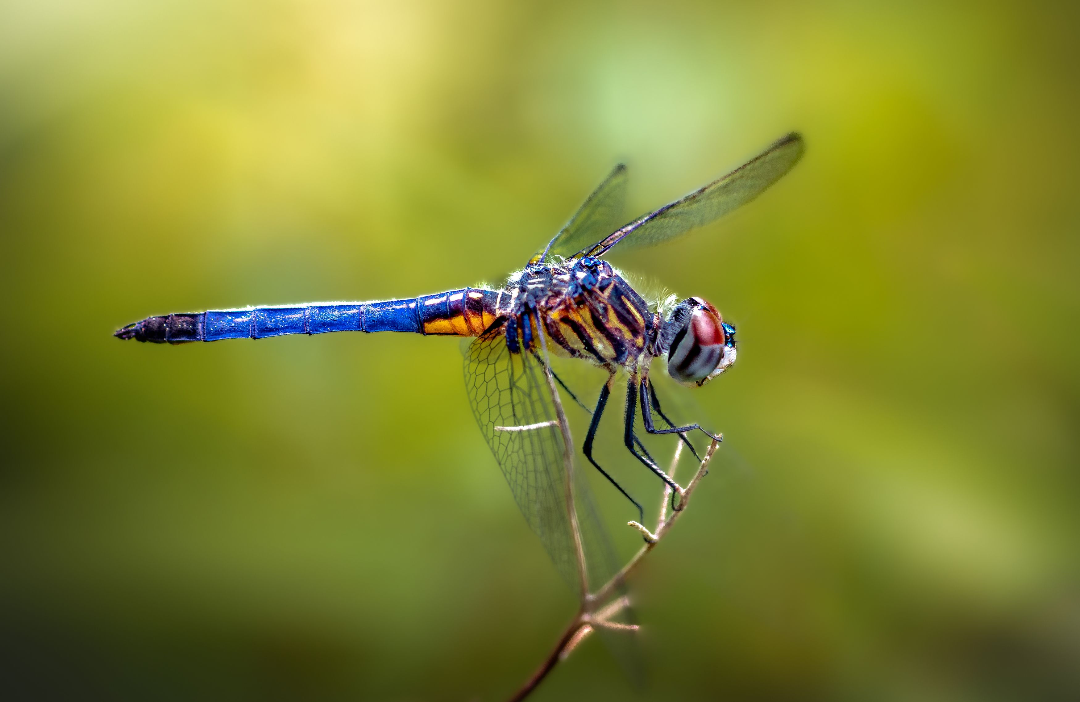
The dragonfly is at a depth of 4.7 centimetres.
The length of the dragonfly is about 4.2 centimetres.
